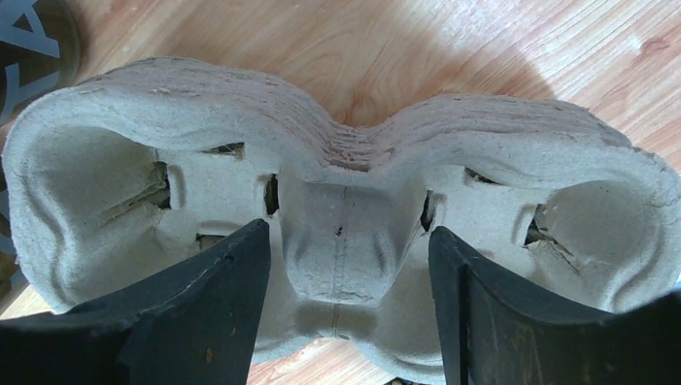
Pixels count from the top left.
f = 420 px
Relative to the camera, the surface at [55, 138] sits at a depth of 12.9 centimetres.
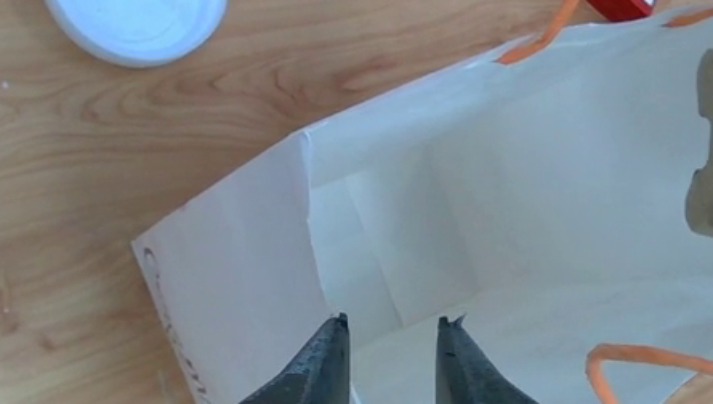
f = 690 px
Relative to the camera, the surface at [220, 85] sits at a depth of 43.2 centimetres.
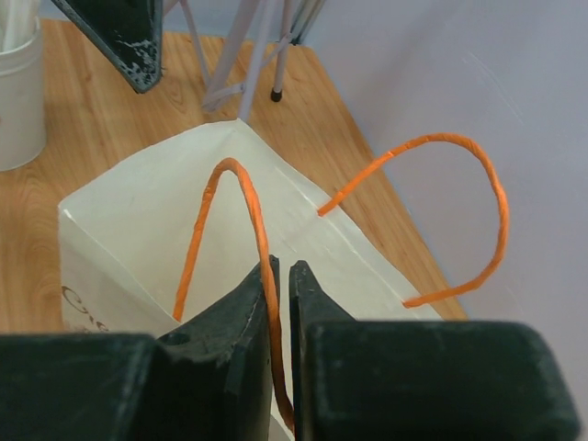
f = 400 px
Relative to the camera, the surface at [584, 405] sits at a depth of 51.2 centimetres.
